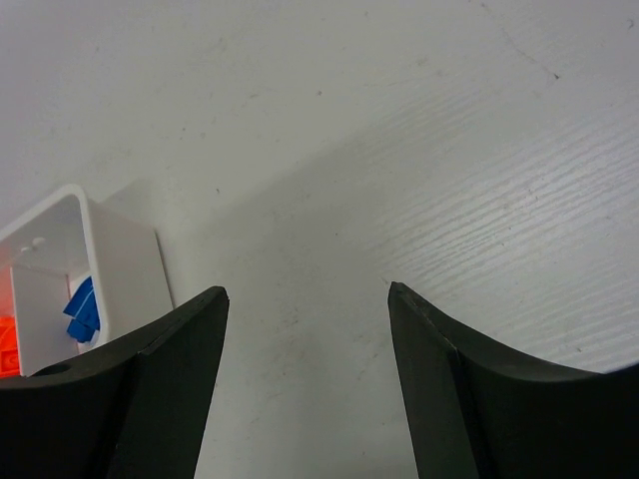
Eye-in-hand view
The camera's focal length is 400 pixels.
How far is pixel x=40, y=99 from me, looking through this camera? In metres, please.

0.349 m

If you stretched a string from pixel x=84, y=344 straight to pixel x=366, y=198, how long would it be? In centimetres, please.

20.9 cm

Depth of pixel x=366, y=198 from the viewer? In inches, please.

8.4 in

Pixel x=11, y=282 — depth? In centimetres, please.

24.3 cm

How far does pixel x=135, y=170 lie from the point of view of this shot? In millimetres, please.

284 mm

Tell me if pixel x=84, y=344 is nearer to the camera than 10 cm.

No

